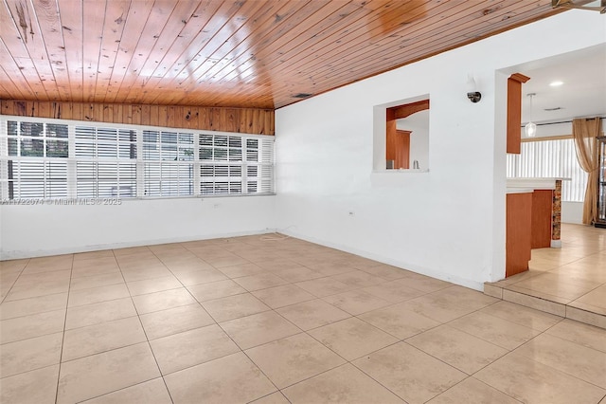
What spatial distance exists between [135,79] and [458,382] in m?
4.47

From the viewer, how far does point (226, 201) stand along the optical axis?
256 inches

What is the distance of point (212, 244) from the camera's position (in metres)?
5.86

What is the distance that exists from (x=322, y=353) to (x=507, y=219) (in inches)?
95.1

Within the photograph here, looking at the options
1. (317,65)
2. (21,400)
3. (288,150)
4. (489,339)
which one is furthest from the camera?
(288,150)

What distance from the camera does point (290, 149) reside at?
652 cm

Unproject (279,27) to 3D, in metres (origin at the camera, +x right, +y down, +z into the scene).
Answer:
(-0.20, -1.48, 2.89)

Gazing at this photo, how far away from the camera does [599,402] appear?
173cm

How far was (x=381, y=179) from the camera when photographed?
14.9 ft

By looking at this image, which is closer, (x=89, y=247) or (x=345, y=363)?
(x=345, y=363)

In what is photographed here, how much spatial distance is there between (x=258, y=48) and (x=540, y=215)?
14.4 ft

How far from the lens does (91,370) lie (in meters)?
2.02

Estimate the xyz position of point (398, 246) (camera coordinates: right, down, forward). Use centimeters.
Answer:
(120, 56, 432)

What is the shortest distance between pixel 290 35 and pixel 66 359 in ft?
9.80

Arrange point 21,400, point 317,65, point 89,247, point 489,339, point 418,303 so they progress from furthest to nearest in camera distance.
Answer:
point 89,247 > point 317,65 > point 418,303 > point 489,339 > point 21,400

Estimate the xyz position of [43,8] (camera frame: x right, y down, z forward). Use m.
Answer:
(-1.79, -1.33, 2.35)

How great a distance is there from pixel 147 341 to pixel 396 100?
3666 millimetres

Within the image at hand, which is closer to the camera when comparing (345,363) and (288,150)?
(345,363)

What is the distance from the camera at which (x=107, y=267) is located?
4.33m

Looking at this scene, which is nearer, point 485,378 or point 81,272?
point 485,378

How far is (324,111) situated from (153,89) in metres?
2.55

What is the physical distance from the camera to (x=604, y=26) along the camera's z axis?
2539mm

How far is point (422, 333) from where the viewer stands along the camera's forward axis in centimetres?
249
